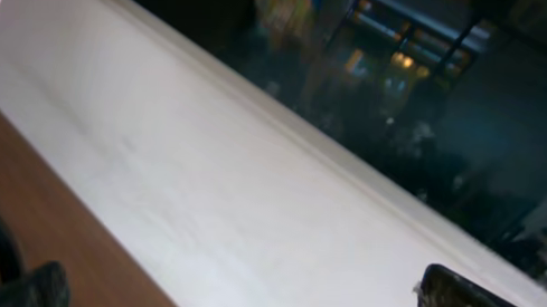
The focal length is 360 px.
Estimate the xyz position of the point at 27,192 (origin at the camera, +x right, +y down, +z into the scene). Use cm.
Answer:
(-46.6, 7.4, 64.8)

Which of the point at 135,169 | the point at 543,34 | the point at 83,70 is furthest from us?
the point at 543,34

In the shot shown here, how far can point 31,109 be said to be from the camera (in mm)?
779

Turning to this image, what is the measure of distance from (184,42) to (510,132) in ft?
4.268

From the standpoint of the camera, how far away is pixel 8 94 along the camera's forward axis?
2.663 feet

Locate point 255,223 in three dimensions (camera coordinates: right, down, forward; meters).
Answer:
(-0.029, 0.112, 0.578)

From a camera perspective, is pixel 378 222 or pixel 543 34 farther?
pixel 543 34

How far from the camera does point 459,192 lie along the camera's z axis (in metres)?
1.467

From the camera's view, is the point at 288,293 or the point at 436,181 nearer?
the point at 288,293

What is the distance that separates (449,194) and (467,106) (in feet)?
1.155

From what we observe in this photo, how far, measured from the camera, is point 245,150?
0.584m

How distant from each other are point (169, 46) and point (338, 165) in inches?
14.38

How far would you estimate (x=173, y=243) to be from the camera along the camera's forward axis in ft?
2.088

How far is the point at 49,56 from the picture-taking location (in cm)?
75.5

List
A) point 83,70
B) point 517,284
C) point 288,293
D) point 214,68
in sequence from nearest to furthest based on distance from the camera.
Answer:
point 517,284
point 288,293
point 214,68
point 83,70

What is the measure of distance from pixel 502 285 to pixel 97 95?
731mm

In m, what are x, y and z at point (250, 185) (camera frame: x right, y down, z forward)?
(-0.038, 0.052, 0.581)

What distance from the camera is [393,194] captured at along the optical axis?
522 millimetres

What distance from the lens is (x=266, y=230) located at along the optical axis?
0.570 m

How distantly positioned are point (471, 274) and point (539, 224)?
1.161 metres

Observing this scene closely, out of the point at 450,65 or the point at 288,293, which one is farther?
the point at 450,65

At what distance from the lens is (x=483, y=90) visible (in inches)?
57.51

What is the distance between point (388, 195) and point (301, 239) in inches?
5.54
